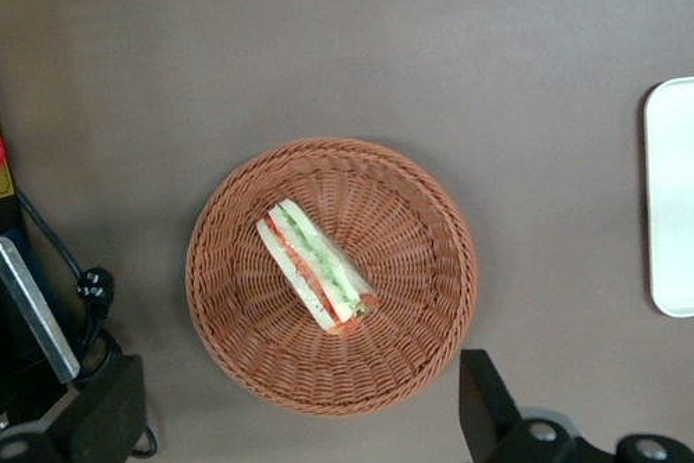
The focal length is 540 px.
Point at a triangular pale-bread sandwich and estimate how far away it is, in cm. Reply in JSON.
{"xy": [315, 268], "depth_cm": 50.0}
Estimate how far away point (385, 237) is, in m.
0.576
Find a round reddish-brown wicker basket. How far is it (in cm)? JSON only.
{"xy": [414, 364], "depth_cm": 56.8}
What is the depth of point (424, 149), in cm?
57.7
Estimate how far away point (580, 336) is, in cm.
61.1
